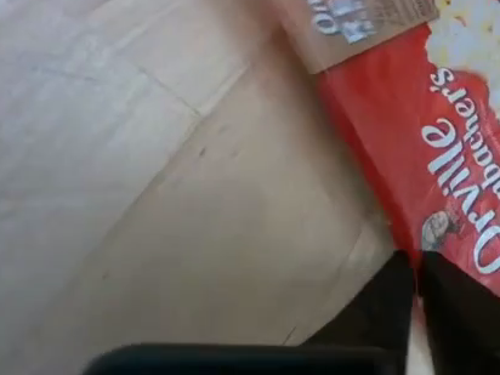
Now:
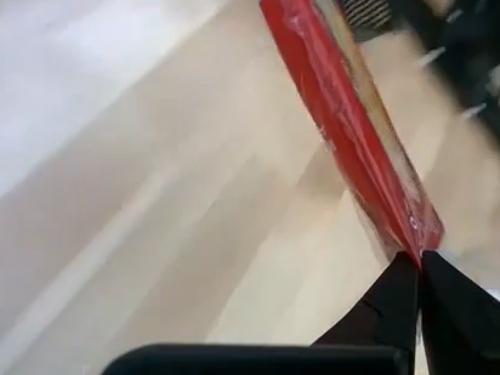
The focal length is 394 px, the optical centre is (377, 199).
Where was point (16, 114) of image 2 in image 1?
out of view
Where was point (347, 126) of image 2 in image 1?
moved
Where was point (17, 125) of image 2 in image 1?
out of view
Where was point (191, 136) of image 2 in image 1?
out of view
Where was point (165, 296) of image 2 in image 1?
out of view
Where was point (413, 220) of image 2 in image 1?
moved
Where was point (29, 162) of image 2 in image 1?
out of view
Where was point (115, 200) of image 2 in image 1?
out of view
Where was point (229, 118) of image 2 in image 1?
out of view
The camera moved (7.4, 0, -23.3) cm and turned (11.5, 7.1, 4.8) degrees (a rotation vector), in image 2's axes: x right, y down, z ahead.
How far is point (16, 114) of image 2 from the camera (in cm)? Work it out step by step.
Same point in image 1: out of view, so can't triangulate
Depth by eye ~ 22.7 cm
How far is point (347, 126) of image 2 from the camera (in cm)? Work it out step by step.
Same point in image 1: it moved, so can't triangulate
Depth by eye ~ 10.9 cm
